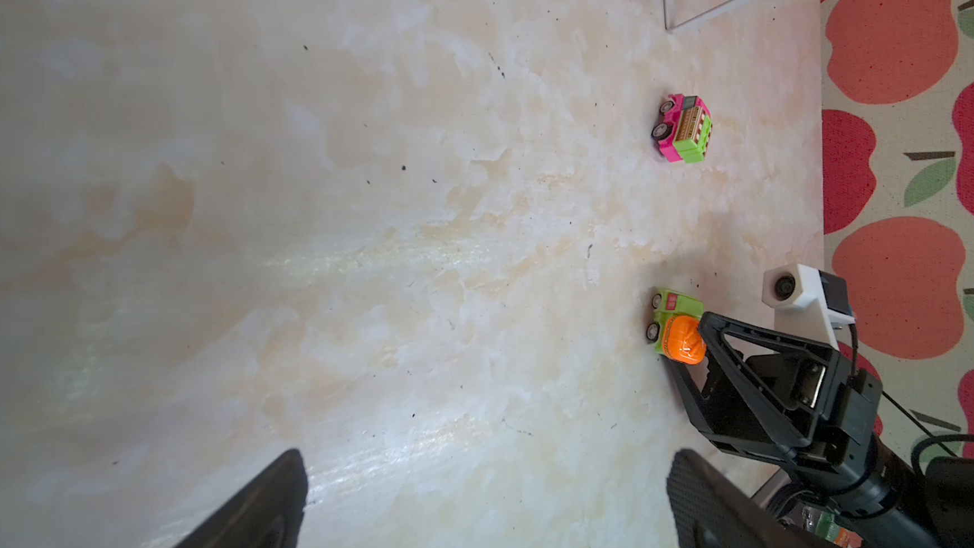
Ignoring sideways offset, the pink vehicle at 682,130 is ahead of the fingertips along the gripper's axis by 0.22 metres.
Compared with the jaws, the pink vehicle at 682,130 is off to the right.
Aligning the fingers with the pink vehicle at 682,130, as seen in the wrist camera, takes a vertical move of 0.04 metres up.
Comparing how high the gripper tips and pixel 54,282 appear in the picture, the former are lower.
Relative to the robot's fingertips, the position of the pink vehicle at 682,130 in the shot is higher.
